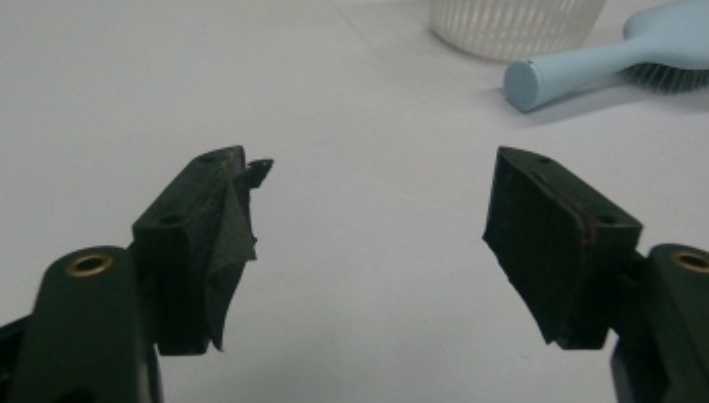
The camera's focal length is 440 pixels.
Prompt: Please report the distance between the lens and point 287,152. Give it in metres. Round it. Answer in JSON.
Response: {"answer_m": 0.23}

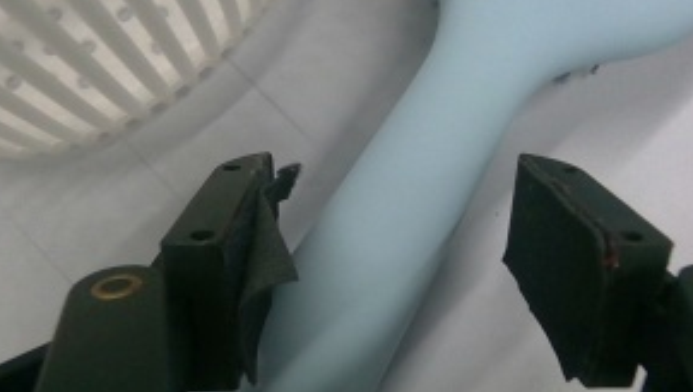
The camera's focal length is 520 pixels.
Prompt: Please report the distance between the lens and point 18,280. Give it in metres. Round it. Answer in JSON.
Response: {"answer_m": 0.12}

